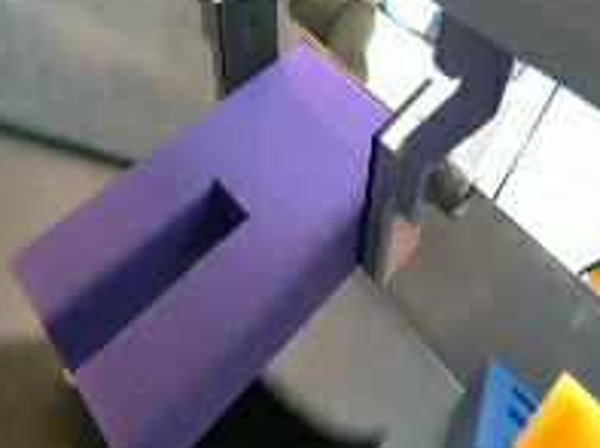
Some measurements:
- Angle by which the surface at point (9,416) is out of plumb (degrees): 89
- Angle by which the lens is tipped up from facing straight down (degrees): 78
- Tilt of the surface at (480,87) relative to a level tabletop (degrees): 54
